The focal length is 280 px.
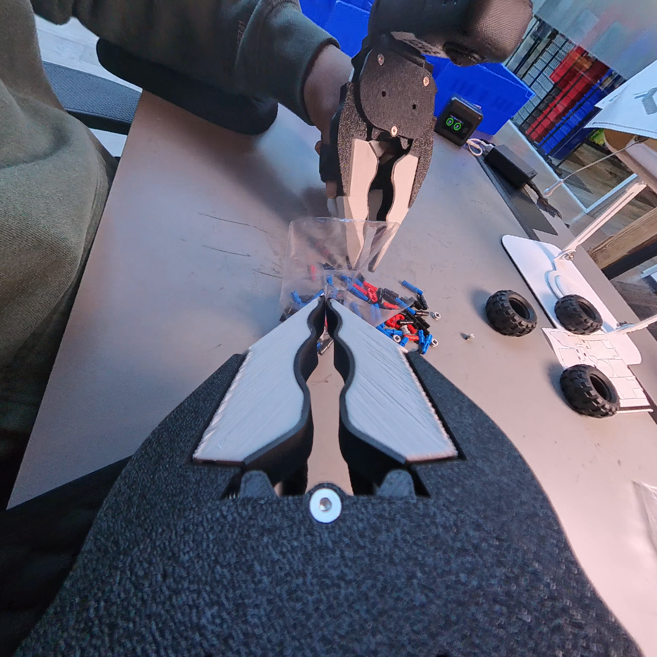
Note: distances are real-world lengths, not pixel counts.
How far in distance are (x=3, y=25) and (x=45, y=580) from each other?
0.959 feet

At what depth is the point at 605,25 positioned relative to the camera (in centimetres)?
321.9

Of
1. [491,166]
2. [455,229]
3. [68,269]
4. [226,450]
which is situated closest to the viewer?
[226,450]

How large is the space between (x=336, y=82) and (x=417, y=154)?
3.53 inches

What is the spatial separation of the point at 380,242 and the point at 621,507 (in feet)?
1.049

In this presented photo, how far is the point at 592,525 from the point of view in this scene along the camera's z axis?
0.226 meters

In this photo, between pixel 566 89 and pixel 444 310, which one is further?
pixel 566 89

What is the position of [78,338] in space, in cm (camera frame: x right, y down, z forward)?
(-14.5, 0.6, 16.0)

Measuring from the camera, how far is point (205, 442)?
0.067 metres

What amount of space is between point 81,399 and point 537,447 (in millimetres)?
341

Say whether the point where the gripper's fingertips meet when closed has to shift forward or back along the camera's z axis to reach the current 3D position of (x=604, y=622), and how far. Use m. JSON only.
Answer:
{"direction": "back", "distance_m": 0.111}

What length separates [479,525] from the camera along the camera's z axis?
0.162 feet

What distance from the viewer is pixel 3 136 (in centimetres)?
14.5

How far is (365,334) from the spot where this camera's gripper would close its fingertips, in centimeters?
5.2

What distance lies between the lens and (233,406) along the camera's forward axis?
0.250ft

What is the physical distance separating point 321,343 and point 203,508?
0.165m

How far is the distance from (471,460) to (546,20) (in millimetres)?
6367

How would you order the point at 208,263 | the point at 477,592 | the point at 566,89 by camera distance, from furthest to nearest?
the point at 566,89
the point at 208,263
the point at 477,592

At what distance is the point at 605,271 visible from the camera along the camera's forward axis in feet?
5.389

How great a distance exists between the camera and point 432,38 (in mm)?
159

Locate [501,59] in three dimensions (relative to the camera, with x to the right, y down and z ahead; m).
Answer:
(0.096, -0.149, 0.153)

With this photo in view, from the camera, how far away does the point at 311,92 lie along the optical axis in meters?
0.243

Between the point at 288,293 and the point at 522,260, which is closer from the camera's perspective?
the point at 288,293

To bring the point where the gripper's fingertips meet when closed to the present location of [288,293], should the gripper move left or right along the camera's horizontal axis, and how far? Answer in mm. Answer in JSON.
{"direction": "left", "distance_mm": 26}

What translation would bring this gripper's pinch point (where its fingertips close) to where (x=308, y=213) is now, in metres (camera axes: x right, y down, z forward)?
(-0.021, -0.108, 0.141)

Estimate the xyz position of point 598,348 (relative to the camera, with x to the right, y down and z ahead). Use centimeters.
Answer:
(35.3, 2.6, 36.1)
